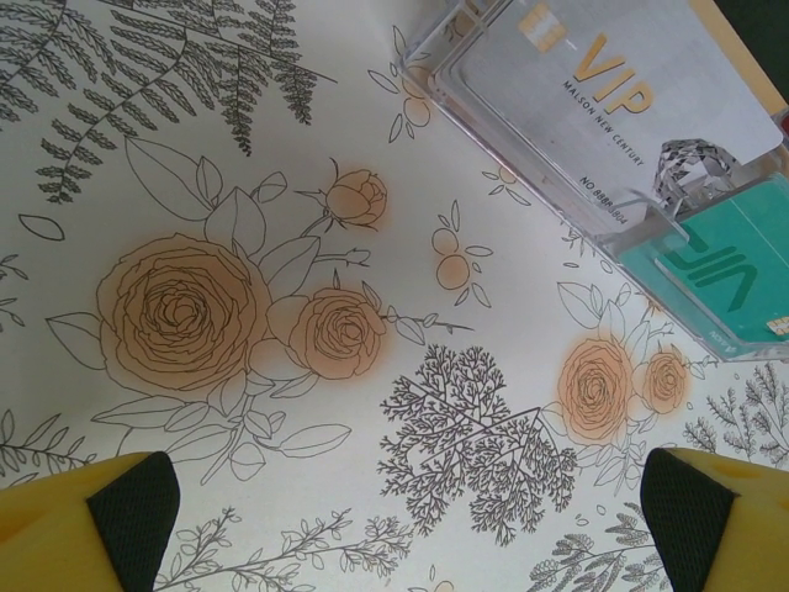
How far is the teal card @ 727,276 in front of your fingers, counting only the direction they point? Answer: 3.9 in
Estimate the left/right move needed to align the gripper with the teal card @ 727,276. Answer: right by 4.9 in
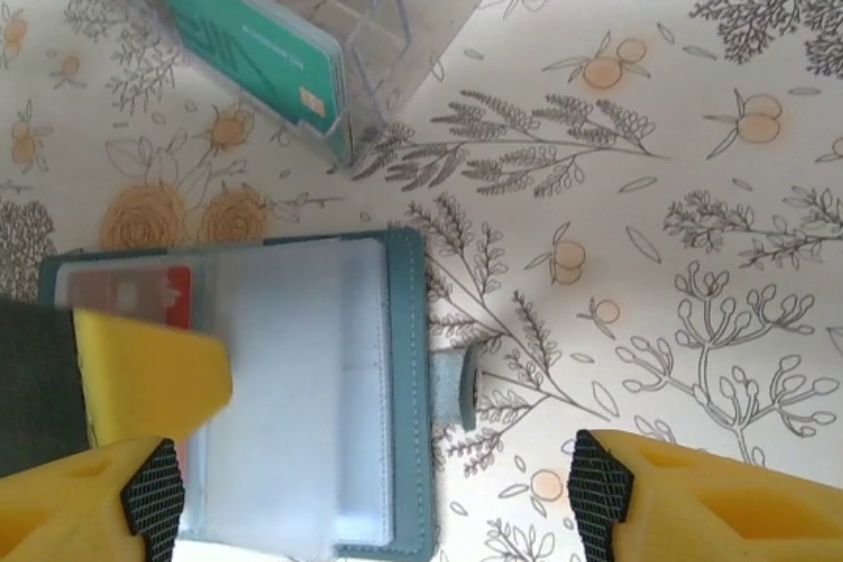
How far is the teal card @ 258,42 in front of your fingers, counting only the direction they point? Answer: 5.1 in
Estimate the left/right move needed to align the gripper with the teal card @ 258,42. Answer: left by 1.4 in
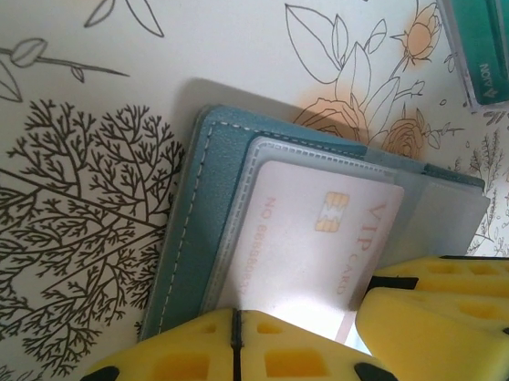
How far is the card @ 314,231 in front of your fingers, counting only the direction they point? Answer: 0.5 in
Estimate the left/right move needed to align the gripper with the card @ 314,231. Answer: right by 0.8 in
